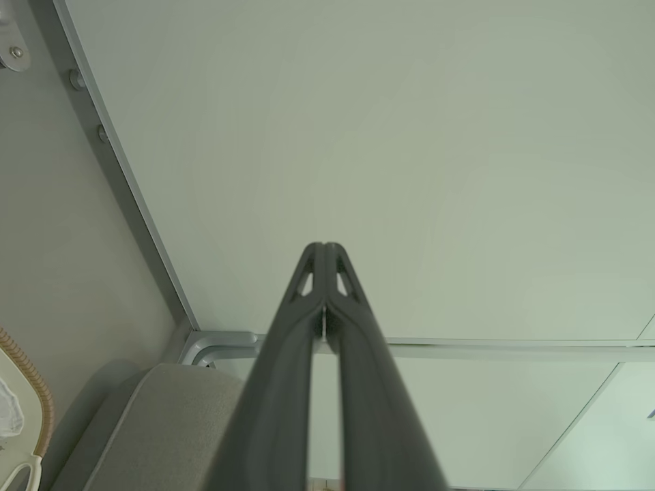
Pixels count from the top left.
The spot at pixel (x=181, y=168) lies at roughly 608 mm from the camera.
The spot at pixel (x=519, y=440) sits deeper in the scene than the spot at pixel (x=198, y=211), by 432 mm.
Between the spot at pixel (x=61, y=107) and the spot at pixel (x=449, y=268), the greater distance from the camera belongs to the spot at pixel (x=449, y=268).
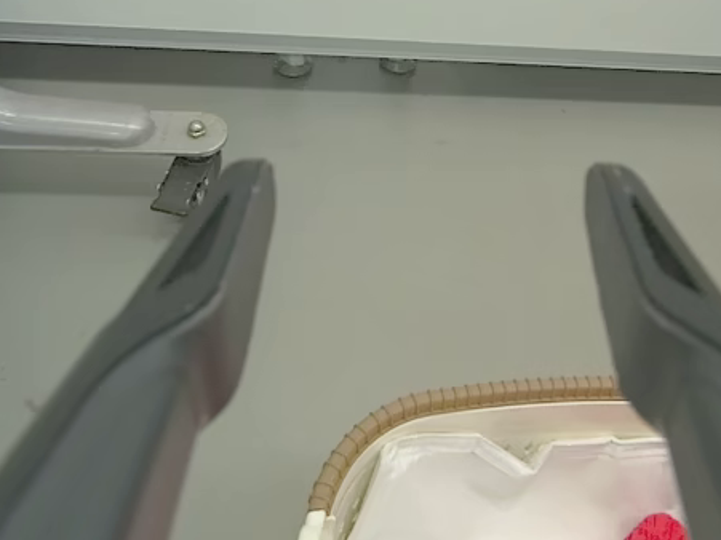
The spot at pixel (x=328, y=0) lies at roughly 649 mm from the camera.
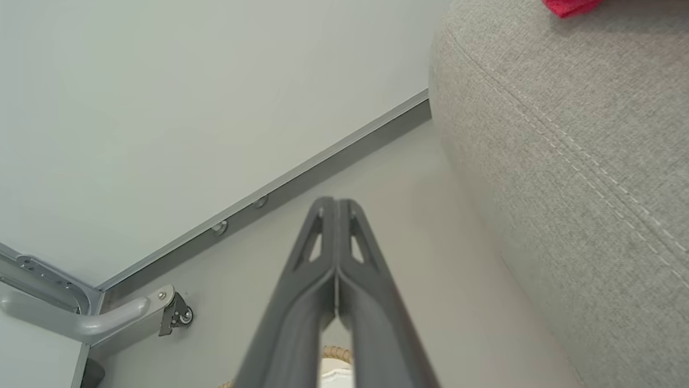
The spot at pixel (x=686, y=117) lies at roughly 173 mm from the camera.
